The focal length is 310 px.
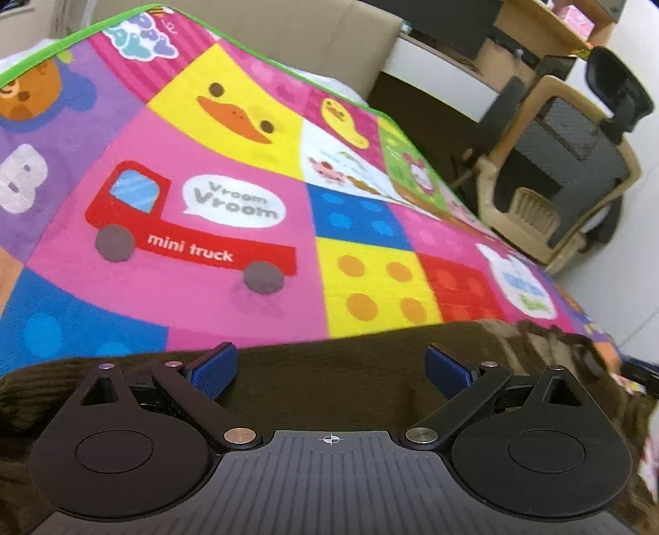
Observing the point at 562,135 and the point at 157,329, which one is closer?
the point at 157,329

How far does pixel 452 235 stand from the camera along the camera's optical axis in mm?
353

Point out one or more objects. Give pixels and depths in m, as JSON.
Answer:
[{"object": "white desk", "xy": [445, 82], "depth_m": 0.907}, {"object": "colourful cartoon blanket", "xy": [231, 231], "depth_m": 0.217}, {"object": "office chair", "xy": [556, 177], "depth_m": 0.710}, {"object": "dark brown knit garment", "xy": [330, 362], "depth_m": 0.158}]

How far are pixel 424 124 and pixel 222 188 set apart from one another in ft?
4.008

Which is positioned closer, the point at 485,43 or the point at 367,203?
the point at 367,203

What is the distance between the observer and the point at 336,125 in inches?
20.20

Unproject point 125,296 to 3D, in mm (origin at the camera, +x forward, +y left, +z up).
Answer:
(141, 115, -13)

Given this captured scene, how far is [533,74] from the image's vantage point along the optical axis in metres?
1.120

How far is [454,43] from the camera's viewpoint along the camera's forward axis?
1.025 meters

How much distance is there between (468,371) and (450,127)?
1336 mm

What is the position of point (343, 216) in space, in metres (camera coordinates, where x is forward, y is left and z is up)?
(0.290, -0.009, 0.053)

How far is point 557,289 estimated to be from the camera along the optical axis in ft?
1.416

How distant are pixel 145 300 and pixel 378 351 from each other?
13.6 centimetres

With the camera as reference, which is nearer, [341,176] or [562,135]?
[341,176]

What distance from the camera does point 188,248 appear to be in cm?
18.7

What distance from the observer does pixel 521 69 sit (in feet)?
3.683

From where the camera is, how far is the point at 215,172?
0.254 m

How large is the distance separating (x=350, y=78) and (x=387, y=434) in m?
1.100
